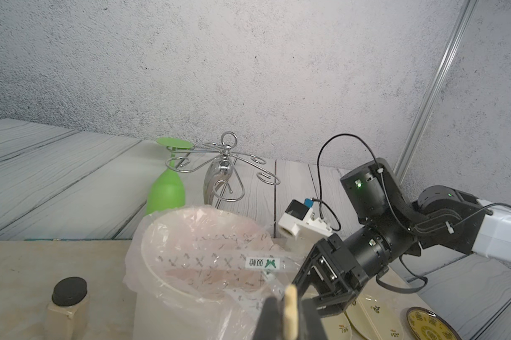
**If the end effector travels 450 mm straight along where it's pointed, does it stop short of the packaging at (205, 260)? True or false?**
false

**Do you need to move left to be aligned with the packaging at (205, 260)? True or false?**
true

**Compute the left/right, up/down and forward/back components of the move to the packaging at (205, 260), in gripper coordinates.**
left by 107 mm, down by 226 mm, forward by 229 mm

